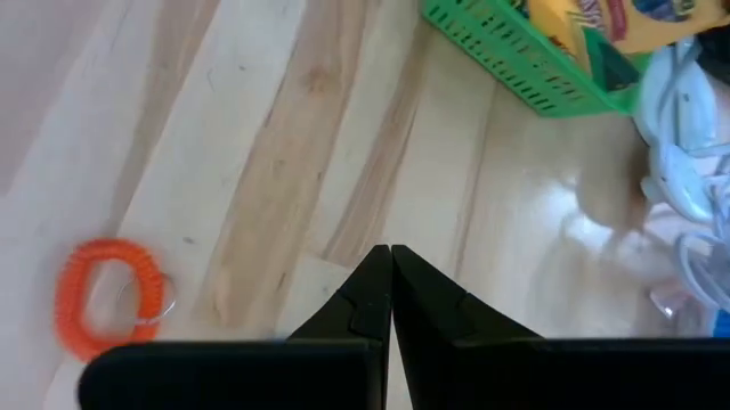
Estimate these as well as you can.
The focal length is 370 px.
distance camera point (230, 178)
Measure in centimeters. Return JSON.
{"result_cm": 19.7}

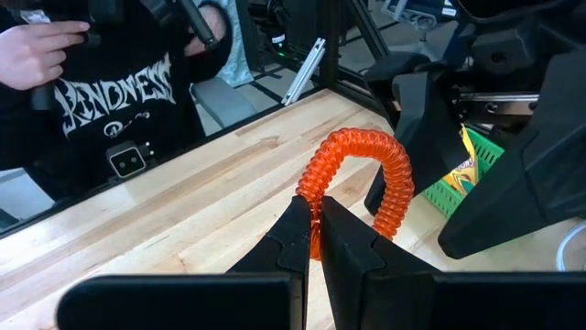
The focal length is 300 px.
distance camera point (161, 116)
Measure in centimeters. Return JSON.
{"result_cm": 62.6}

